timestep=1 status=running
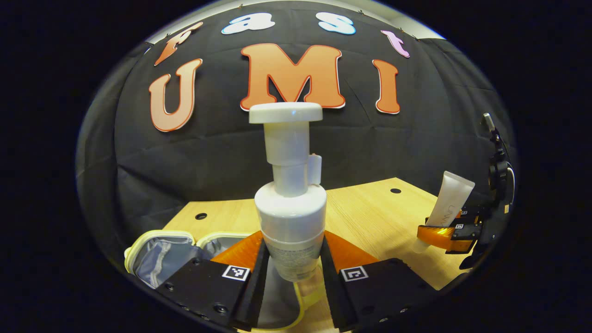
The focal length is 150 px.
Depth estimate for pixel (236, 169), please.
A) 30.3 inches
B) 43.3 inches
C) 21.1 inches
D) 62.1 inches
C
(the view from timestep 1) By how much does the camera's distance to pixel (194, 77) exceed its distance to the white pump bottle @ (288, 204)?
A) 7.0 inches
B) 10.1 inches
B
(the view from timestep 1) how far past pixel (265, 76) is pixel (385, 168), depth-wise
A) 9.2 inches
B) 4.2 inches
A
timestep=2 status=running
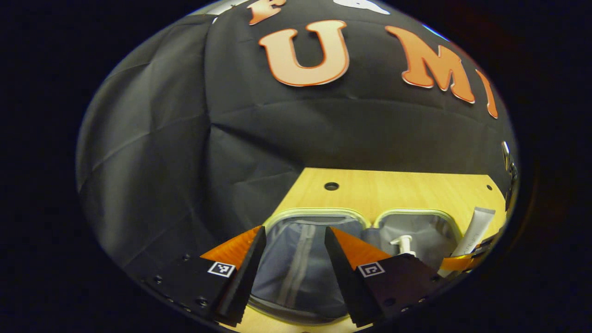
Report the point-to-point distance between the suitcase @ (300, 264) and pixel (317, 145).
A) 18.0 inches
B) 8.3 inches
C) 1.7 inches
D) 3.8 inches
A
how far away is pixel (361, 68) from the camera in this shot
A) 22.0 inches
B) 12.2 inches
B
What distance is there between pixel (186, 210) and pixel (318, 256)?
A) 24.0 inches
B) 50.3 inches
A
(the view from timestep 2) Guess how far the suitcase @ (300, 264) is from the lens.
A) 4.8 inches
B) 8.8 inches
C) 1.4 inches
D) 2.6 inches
B
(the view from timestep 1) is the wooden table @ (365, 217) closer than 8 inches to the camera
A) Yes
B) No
B
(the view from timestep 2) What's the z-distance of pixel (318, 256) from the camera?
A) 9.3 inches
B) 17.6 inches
A
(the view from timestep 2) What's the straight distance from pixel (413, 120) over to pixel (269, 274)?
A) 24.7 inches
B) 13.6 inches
A
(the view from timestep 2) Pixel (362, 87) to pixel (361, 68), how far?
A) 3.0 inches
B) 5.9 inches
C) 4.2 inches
A
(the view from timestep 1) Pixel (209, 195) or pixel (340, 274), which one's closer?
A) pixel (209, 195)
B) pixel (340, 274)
B
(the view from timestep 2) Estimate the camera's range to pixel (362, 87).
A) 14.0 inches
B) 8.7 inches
A
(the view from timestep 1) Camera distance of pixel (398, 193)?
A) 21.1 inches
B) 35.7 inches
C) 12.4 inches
A
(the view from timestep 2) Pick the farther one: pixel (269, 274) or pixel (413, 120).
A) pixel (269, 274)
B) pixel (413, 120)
B
